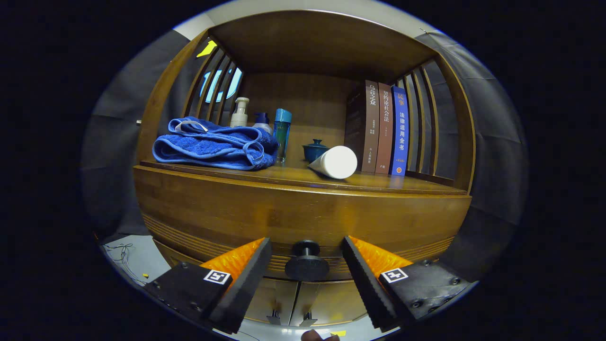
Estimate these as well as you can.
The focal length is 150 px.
Give the depth of the blue bottle near (281, 135) relative to the camera. Roughly is fine. Answer in a sentence.
The estimated depth of the blue bottle near (281, 135) from the camera is 350 mm.
Work out how far the white pump bottle near (240, 113) is from the camera's viewpoint. Roughly is fine. Answer in a sentence.
Measured from the camera, the white pump bottle near (240, 113) is 346 mm away.
please estimate depth for the smaller pump bottle near (262, 122)
Roughly is fine. Answer in a sentence.
In camera coordinates, the smaller pump bottle near (262, 122) has a depth of 370 mm.
Say which is nearer to the lens: the point at (300, 154) or the small blue lidded cup near (314, 149). Answer in a sentence.
Of the point at (300, 154) and the small blue lidded cup near (314, 149), nearest the camera position is the small blue lidded cup near (314, 149).
Work out how far the folded blue towel near (216, 144) is from the white pump bottle near (240, 113). Roughly is fine. Answer in a sentence.
In the real scene, the folded blue towel near (216, 144) and the white pump bottle near (240, 113) are separated by 239 mm, point to point.
